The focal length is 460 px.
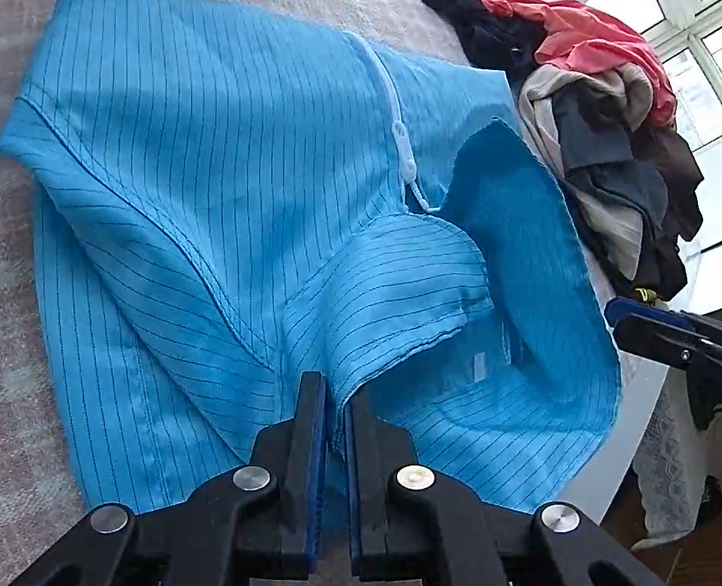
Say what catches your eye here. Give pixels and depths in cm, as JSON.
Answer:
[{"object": "blue shirt", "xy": [224, 204], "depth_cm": 16.4}]

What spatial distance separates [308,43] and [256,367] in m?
0.159

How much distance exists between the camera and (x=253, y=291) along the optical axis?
0.545 feet

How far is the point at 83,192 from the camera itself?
0.122m

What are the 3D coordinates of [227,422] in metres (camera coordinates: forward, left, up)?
(0.146, 0.044, -0.044)

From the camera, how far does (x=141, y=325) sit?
13.6cm

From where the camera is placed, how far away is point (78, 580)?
5.2 centimetres

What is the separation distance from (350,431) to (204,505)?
4.0 centimetres

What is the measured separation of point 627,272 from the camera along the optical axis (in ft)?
1.577

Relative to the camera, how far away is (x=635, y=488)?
1.128m

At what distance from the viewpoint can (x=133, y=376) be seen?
0.134 metres

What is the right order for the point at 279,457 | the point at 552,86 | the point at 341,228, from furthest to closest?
the point at 552,86
the point at 341,228
the point at 279,457

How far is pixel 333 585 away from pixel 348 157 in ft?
0.635

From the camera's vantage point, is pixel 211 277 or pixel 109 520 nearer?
pixel 109 520

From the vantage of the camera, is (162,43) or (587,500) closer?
(162,43)

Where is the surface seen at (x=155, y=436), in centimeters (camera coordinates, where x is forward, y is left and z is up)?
(13.3, 6.5, -4.7)

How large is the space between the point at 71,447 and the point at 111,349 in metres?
0.036

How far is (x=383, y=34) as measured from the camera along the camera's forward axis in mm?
350
